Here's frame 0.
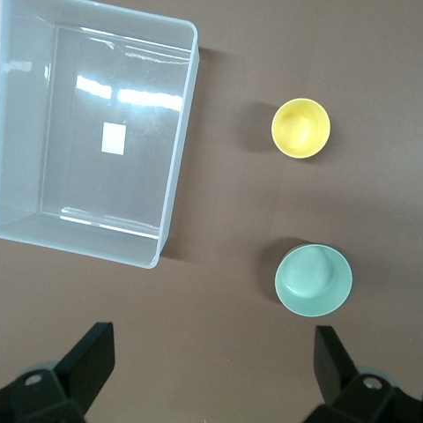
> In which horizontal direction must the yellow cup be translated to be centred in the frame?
left
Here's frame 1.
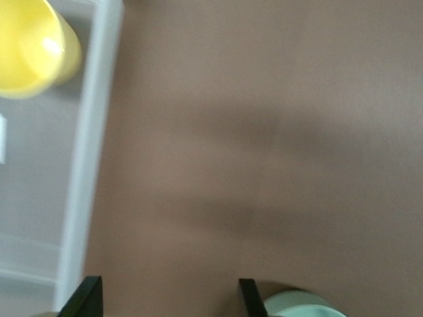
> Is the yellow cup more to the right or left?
left
